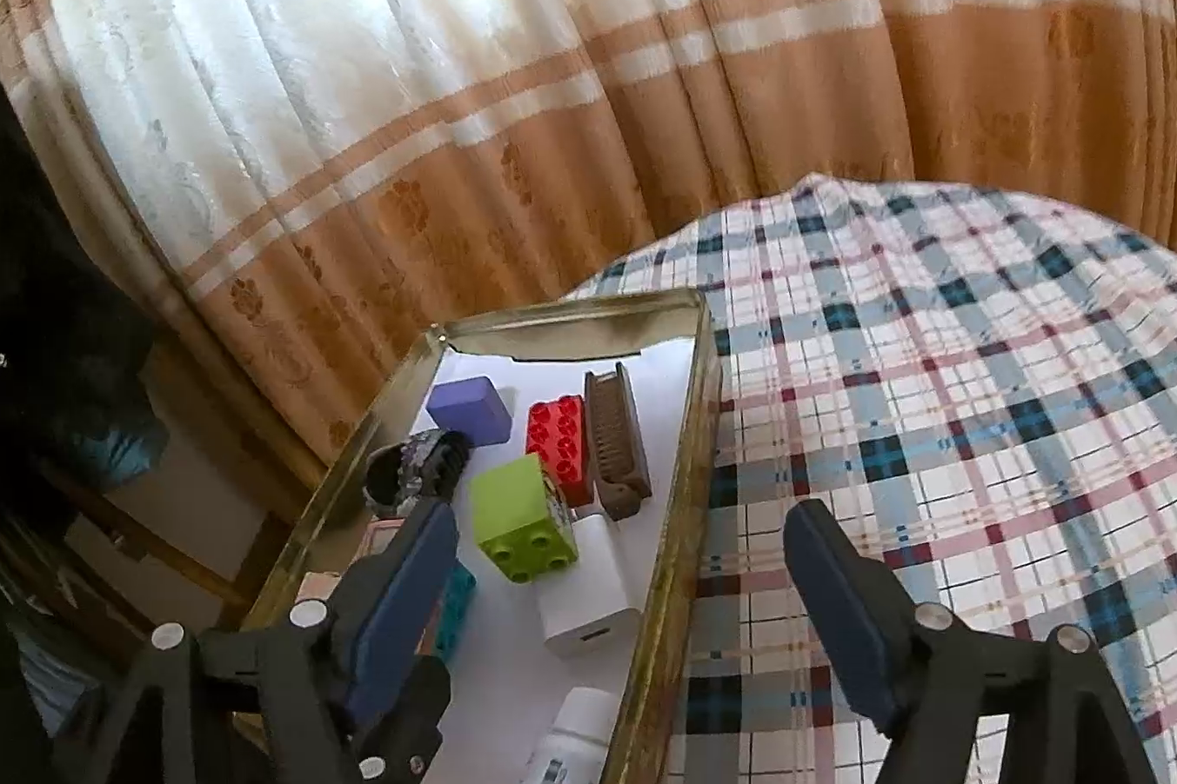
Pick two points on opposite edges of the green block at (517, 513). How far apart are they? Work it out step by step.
Actual span ≈ 4.7 cm
Edge pixels: (499, 466), (541, 573)
Span in the image = √((541 − 499)² + (573 − 466)²) = 115 px
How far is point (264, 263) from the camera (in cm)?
76.7
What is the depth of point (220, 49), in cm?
49.6
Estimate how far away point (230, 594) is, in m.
0.696
